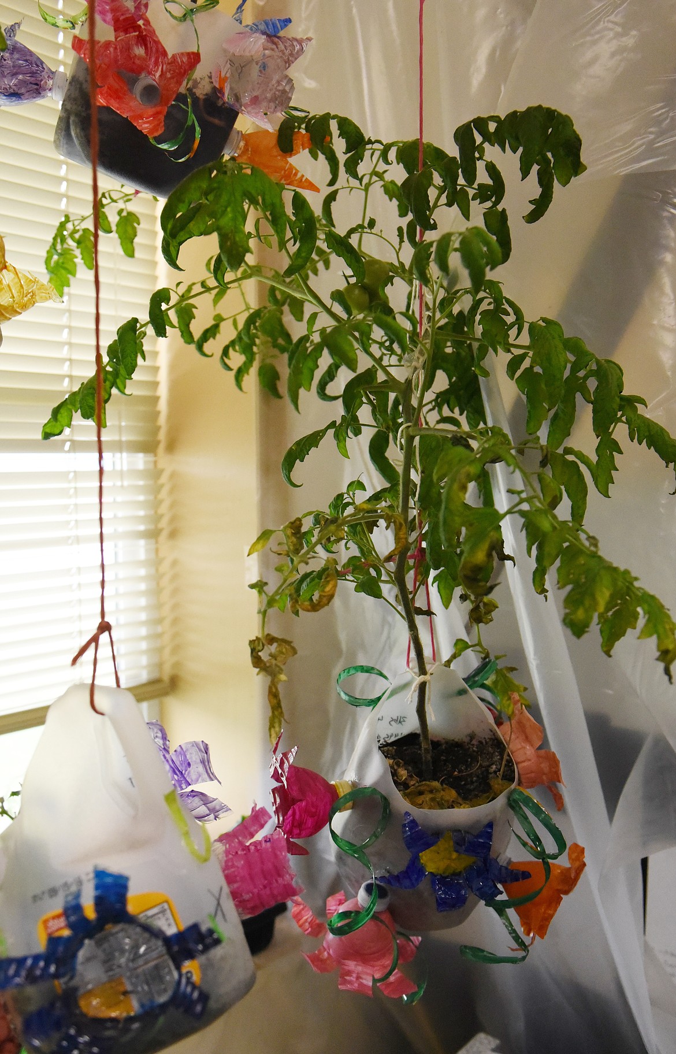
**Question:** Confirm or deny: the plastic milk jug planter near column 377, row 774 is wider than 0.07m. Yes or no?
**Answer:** yes

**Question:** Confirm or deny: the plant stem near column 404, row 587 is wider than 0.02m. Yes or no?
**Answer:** no

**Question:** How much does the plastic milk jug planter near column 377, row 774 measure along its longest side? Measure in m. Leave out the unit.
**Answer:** 0.244

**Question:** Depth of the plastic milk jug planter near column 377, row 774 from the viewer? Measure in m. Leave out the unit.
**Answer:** 0.870

